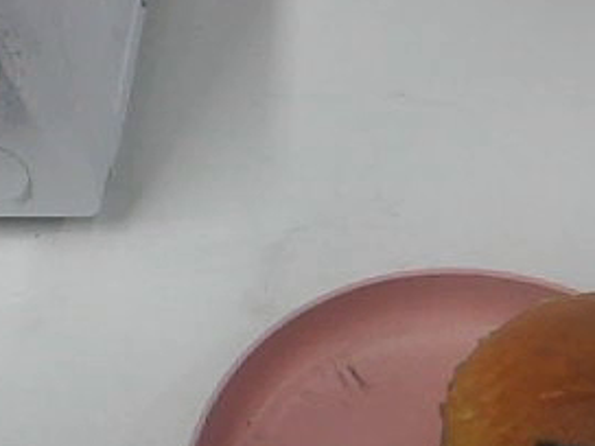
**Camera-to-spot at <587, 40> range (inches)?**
24.1

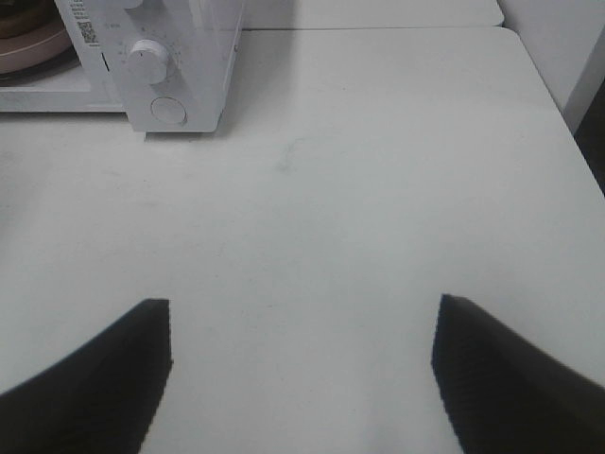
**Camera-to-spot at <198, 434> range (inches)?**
13.3

